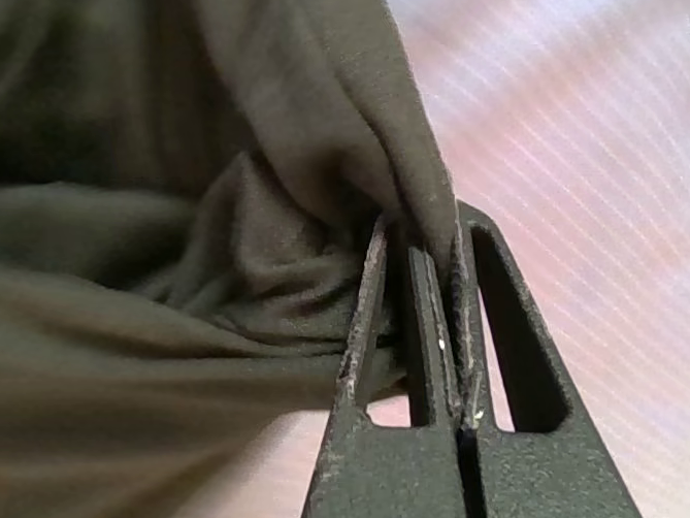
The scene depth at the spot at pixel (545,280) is 25.4 cm.
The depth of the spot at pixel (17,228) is 17.4 cm.
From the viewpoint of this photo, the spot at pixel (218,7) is 15.3 cm away.
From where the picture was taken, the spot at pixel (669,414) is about 29.5 cm away.
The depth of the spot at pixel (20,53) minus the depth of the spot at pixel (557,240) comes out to -8.5 cm.
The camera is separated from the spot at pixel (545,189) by 24.4 cm.
